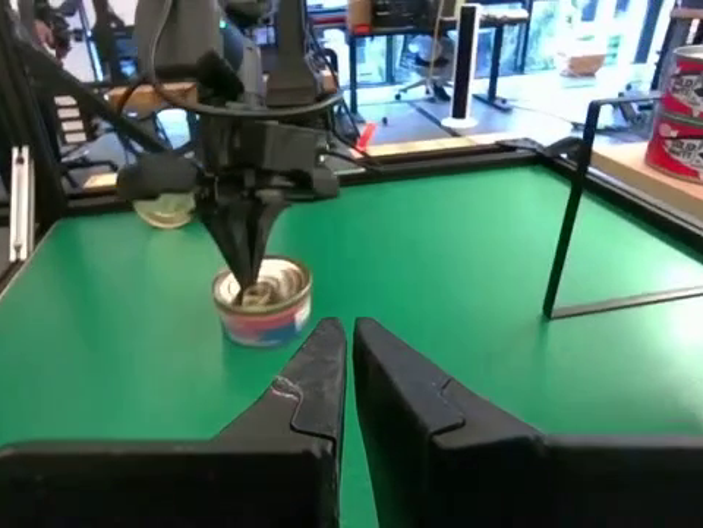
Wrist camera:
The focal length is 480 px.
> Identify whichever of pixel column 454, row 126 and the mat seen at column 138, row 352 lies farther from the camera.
Pixel column 454, row 126
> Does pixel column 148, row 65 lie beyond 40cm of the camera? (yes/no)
No
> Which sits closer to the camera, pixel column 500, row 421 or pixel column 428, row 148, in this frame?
Pixel column 500, row 421
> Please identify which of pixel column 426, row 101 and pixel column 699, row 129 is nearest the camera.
Pixel column 699, row 129
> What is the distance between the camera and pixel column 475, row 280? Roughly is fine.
48cm
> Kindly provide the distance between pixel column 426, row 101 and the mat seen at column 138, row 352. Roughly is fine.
410cm
